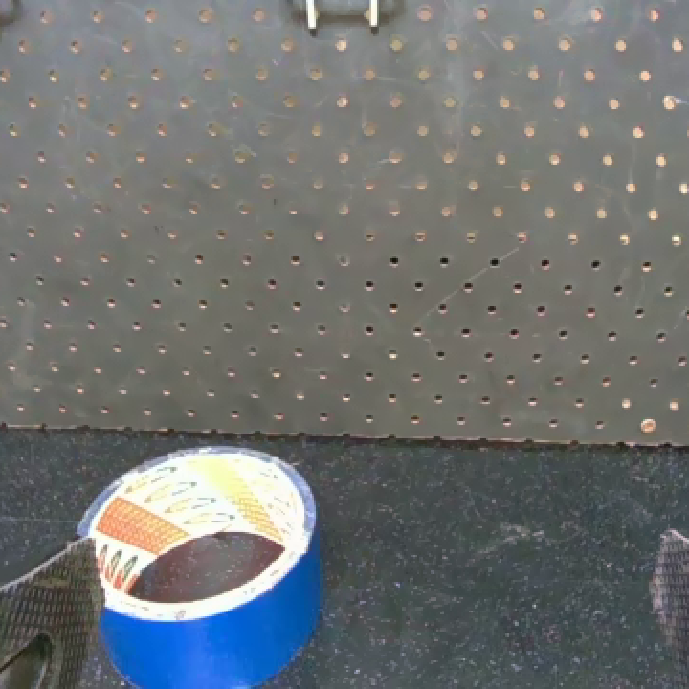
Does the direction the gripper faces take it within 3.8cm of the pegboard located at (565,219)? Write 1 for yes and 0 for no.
0
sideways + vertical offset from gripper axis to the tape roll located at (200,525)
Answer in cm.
8.7 to the left / 13.8 down
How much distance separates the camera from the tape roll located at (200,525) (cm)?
29.4
